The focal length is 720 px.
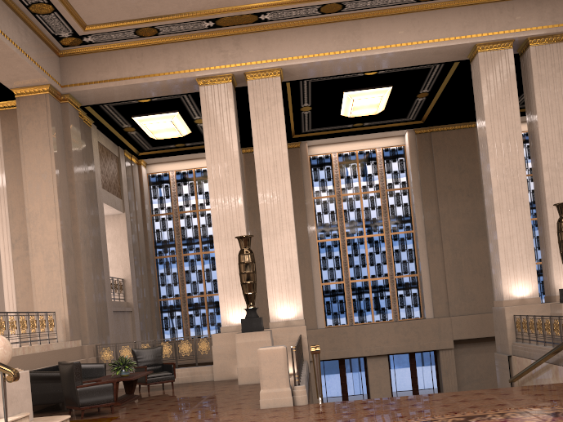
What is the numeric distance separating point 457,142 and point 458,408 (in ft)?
49.1

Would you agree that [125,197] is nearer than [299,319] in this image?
No

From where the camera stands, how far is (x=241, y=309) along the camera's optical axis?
14858 mm

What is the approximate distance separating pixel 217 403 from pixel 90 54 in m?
8.58

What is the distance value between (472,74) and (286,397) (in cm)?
936

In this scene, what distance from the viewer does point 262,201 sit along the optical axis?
596 inches

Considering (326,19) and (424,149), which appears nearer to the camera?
(326,19)

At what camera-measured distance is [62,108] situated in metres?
15.6

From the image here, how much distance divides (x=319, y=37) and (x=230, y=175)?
3.38m

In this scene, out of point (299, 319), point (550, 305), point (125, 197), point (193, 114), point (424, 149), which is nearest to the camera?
point (550, 305)

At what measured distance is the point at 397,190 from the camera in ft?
73.8

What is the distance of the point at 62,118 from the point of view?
15.6 meters

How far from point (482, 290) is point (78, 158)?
40.1 feet

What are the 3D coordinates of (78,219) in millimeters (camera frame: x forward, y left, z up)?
(15282, 4322, -191)

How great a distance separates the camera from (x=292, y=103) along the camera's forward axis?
733 inches

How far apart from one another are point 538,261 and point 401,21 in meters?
10.0

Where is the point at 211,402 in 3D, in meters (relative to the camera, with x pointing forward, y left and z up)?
(10.60, 1.06, -2.89)

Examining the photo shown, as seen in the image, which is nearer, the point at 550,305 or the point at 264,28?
the point at 550,305

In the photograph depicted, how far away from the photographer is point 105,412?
10553 mm

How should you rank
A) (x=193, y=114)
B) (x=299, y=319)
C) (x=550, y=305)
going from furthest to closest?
(x=193, y=114) > (x=299, y=319) > (x=550, y=305)

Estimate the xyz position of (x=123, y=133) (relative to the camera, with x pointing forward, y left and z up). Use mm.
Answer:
(19686, 4267, 2079)

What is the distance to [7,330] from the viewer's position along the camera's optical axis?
11730 mm

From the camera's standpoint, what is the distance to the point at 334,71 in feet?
52.7
